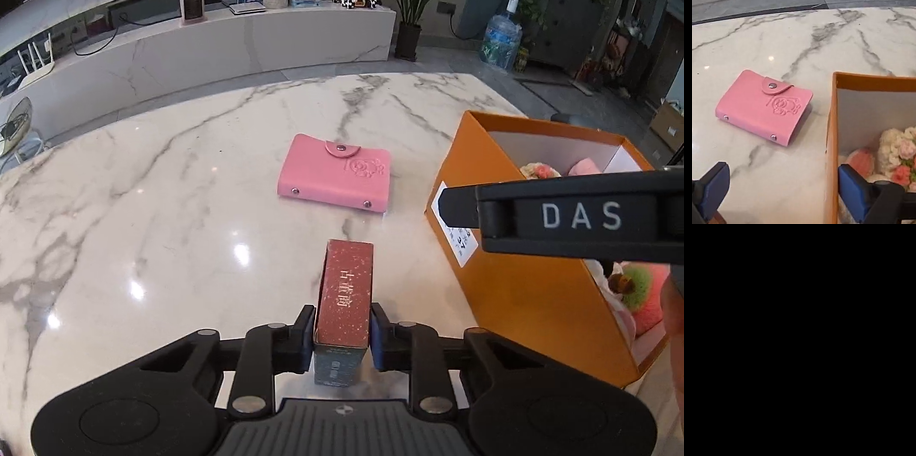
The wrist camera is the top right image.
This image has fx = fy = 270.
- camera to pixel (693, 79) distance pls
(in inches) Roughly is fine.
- 15 in.
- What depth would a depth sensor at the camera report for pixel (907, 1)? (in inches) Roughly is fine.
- Estimated at 55 in.
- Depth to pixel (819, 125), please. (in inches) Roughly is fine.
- The depth is 13 in.
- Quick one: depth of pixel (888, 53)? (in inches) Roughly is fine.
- Its depth is about 17 in.
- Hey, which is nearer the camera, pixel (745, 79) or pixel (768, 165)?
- Pixel (768, 165) sits closer.
